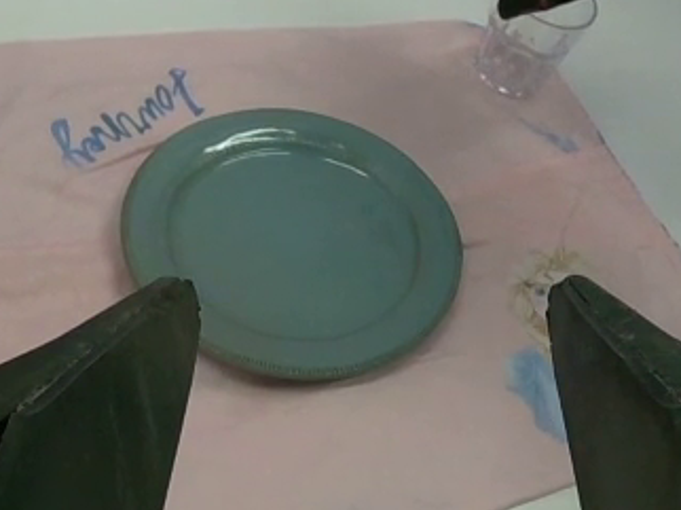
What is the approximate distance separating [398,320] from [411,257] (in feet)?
0.18

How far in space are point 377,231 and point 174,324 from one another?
1.406 ft

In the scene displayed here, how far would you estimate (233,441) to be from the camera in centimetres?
46.0

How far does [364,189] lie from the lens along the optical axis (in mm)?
582

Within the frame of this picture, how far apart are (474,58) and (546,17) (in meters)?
0.07

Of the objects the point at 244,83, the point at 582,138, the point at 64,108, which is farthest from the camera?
the point at 582,138

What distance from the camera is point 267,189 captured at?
565mm

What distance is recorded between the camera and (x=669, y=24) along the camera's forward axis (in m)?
0.83

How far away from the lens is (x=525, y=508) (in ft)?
1.54

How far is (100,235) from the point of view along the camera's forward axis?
0.52 metres

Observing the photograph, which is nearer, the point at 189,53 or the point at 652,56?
the point at 189,53

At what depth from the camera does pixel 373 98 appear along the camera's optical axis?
2.154ft

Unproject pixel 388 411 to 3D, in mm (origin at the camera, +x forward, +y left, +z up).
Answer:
(488, -29, -90)

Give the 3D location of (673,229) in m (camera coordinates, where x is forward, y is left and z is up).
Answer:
(0.637, -0.265, 0.020)

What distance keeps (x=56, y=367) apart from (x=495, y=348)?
0.45 m

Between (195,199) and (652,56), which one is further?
(652,56)

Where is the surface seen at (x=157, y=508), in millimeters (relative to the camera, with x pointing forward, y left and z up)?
(130, 27, -38)

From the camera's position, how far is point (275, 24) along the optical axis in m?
0.70

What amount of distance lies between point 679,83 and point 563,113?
160 millimetres

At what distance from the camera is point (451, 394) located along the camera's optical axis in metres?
0.50

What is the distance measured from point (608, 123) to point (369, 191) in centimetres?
25.7

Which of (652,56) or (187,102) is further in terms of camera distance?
(652,56)

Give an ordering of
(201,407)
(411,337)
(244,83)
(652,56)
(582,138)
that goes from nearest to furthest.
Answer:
(201,407) < (411,337) < (244,83) < (582,138) < (652,56)
